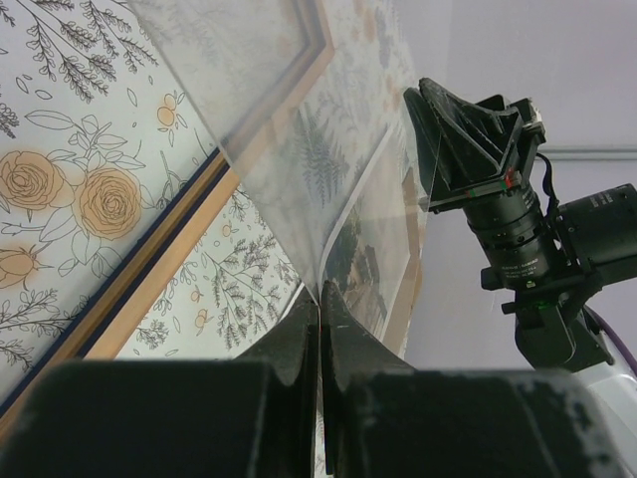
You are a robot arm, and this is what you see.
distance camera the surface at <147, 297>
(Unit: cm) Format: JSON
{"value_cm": 21.3}

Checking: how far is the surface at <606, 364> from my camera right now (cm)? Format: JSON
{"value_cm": 32.6}

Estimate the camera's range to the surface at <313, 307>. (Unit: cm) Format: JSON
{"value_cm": 11.4}

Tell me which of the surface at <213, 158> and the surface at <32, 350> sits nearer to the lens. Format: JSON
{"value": "surface at <32, 350>"}

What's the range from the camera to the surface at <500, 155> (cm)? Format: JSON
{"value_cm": 27.5}

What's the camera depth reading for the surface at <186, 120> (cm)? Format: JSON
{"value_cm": 25.3}

